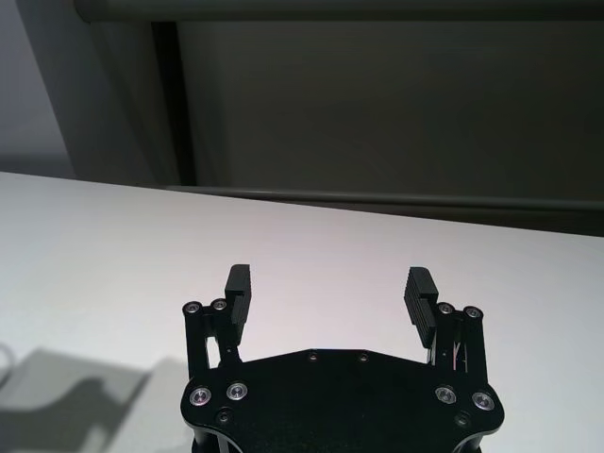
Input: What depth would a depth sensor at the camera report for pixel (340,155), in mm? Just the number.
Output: 928
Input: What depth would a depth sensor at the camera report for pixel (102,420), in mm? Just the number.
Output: 232
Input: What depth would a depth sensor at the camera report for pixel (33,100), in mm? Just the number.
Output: 566
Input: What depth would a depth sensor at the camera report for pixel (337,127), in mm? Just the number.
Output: 892
